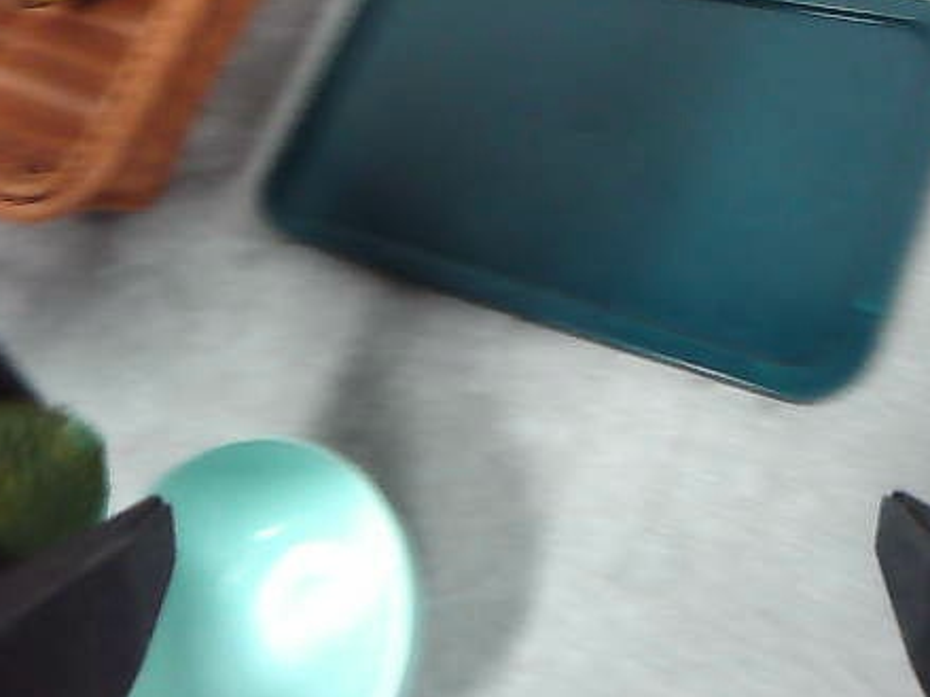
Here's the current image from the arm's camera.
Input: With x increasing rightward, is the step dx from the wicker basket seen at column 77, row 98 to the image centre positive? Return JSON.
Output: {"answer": "yes"}
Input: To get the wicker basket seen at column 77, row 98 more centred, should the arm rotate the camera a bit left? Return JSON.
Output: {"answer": "yes"}
